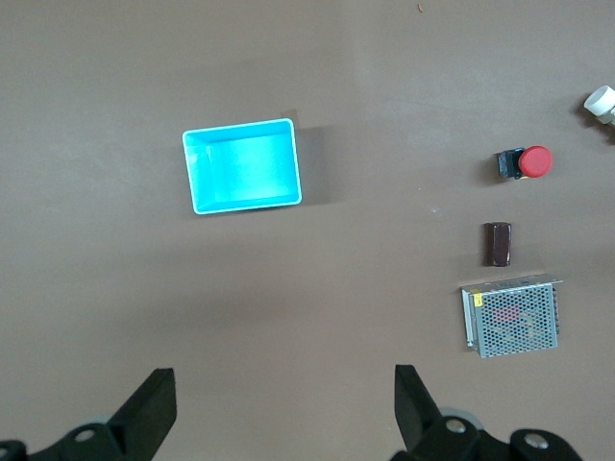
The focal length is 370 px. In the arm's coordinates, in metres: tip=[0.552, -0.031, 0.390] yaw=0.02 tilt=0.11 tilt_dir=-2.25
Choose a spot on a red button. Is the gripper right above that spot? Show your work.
Red button: at (536, 157)
Spot straight below the gripper: (322, 230)
Gap right in the picture ≈ 0.268 m
Gap up in the picture ≈ 0.100 m
Picture right, in the arm's axes = (cos(yaw), sin(yaw)) = (cos(0.02), sin(0.02)) = (1.000, 0.020)
Picture up, in the arm's axes = (-sin(yaw), cos(yaw)) = (-0.020, 1.000)
Move = gap right × picture right + gap up × picture up = 0.268 × (1.000, 0.020) + 0.100 × (-0.020, 1.000) = (0.266, 0.105) m
New position = tip + move = (0.552, -0.031) + (0.266, 0.105) = (0.818, 0.074) m
Length of the move = √(0.266² + 0.105²) = 0.286 m
Lined up (within 0.02 m)? 0.286 ≥ 0.02, so no
